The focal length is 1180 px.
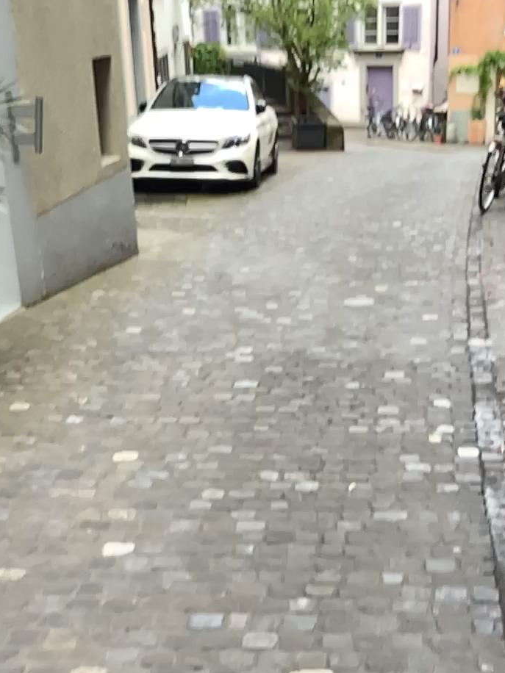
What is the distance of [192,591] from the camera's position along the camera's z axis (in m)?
3.37

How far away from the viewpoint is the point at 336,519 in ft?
12.7

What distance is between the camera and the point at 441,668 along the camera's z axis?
2.89 meters

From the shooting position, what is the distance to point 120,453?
451 centimetres

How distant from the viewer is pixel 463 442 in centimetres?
453

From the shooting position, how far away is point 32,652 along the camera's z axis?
3.02 m

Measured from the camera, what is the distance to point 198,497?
407 centimetres
